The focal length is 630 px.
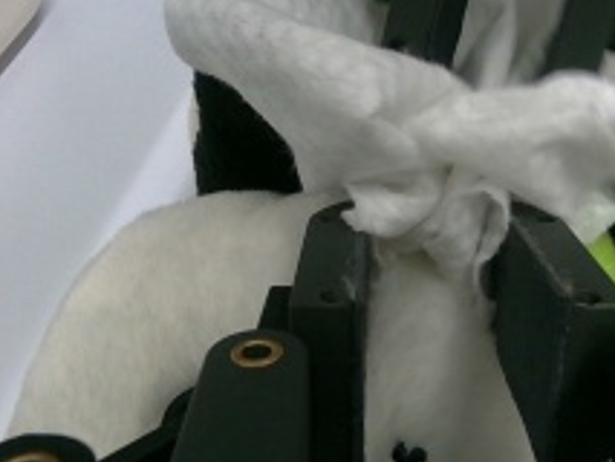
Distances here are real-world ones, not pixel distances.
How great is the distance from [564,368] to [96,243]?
208 mm

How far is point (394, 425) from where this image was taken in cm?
8.4

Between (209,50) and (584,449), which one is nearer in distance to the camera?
(584,449)

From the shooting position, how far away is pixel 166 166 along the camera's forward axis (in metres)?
0.264

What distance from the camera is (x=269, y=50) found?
3.76 inches

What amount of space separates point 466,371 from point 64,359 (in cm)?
6.2

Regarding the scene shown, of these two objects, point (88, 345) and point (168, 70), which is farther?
point (168, 70)

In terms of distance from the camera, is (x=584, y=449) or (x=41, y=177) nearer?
(x=584, y=449)

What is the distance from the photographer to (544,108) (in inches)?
3.81

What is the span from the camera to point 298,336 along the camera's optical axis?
0.074 m

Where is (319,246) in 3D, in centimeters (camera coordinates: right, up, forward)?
(0.2, -0.2, 8.6)

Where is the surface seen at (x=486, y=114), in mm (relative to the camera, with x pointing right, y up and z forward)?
(29, 19, 98)

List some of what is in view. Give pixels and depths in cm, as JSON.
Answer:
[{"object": "wipe", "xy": [454, 137], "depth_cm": 9.9}]

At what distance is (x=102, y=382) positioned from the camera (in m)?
0.099

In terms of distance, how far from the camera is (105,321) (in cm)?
10.3

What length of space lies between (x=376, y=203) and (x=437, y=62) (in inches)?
1.46

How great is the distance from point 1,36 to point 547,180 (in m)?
0.271

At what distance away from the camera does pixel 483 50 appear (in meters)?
0.118
